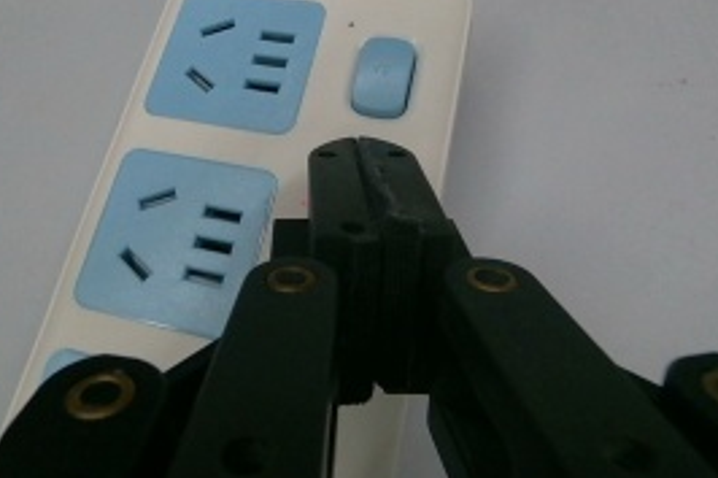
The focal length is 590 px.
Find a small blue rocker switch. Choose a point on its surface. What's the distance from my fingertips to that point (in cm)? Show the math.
Where the fingertips would meet: at (366, 225), depth ~ 11.4 cm
Small blue rocker switch: at (381, 74), depth ~ 12.4 cm
Forward = object depth - fingertip depth = 12.4 - 11.4 = 1.0 cm
Right of the fingertips ~ 0.4 cm
Down from the fingertips ~ -3.1 cm
Distance = sqrt(forward**2 + right**2 + down**2) = sqrt(1.0**2 + 0.4**2 + (-3.1)**2) = 3.3 cm
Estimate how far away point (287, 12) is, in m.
0.13
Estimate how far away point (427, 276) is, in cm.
8.0
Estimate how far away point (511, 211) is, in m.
0.14
